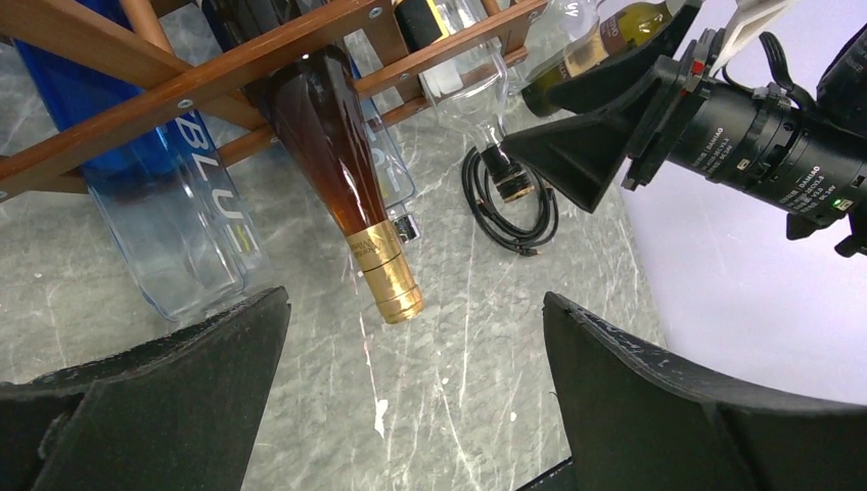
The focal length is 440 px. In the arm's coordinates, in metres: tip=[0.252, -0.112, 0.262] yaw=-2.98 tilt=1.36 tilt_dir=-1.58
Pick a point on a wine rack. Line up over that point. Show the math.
Wine rack: at (55, 25)
Going straight down, the gripper lands at: (220, 374)
Offset right in the image ~ -0.120 m
Offset up in the image ~ 0.083 m
Image right, in the arm's axes = (cos(yaw), sin(yaw)) = (cos(-2.98), sin(-2.98)) = (-0.987, -0.161)
Image up, in the arm's axes = (-sin(yaw), cos(yaw)) = (0.161, -0.987)
Move = offset right * image right + offset up * image up = -0.120 * (-0.987, -0.161) + 0.083 * (0.161, -0.987) = (0.132, -0.063) m
New position = tip + move = (0.252, -0.112) + (0.132, -0.063) = (0.384, -0.175) m
Distance to move = sqrt(0.132**2 + (-0.063)**2) = 0.146 m
Lined up before moving (within 0.02 m)? 0.146 >= 0.02, so no
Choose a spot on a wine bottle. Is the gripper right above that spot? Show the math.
Wine bottle: at (305, 96)
Going straight down, the gripper lands at: (220, 374)
Offset right in the image ~ -0.020 m (measured in the arm's xy plane; from this camera angle, the point appears right of the landing spot)
Offset up in the image ~ 0.140 m
Image right, in the arm's axes = (cos(yaw), sin(yaw)) = (cos(-2.98), sin(-2.98)) = (-0.987, -0.161)
Image up, in the arm's axes = (-sin(yaw), cos(yaw)) = (0.161, -0.987)
Move = offset right * image right + offset up * image up = -0.020 * (-0.987, -0.161) + 0.140 * (0.161, -0.987) = (0.042, -0.135) m
New position = tip + move = (0.252, -0.112) + (0.042, -0.135) = (0.294, -0.247) m
Distance to move = sqrt(0.042**2 + (-0.135)**2) = 0.141 m
Lined up (within 0.02 m)? 0.141 >= 0.02, so no
